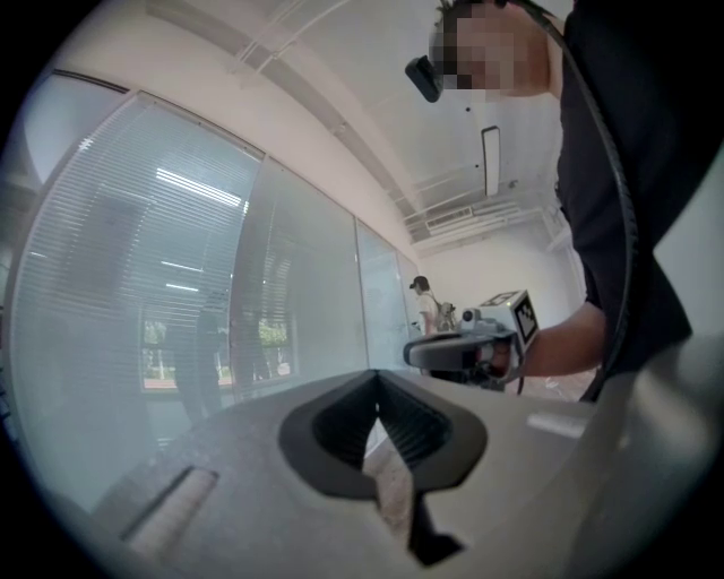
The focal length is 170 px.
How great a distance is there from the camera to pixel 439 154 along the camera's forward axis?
6.056 ft

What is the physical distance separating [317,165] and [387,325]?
1646mm

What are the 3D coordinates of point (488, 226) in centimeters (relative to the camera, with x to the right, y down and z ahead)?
(196.3, -98.3, 241.1)

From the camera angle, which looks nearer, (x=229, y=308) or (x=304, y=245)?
(x=229, y=308)

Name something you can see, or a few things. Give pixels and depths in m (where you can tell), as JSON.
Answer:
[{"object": "glass wall", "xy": [312, 300]}, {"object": "cap", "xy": [421, 283], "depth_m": 1.766}]

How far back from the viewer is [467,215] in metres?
2.44

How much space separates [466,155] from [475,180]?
1.664 feet

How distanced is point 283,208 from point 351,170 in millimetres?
1271

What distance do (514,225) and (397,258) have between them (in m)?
2.26

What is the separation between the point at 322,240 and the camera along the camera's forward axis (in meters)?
1.20

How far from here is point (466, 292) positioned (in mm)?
2698

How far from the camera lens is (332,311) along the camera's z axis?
3.693ft

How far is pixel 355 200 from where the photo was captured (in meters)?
1.72

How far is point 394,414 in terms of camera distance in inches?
3.16

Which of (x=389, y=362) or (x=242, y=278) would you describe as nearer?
(x=242, y=278)

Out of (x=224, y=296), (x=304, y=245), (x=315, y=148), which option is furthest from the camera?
(x=315, y=148)

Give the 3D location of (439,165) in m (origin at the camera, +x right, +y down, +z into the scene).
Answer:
(0.987, -1.697, 2.013)

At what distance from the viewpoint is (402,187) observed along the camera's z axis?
7.946 feet
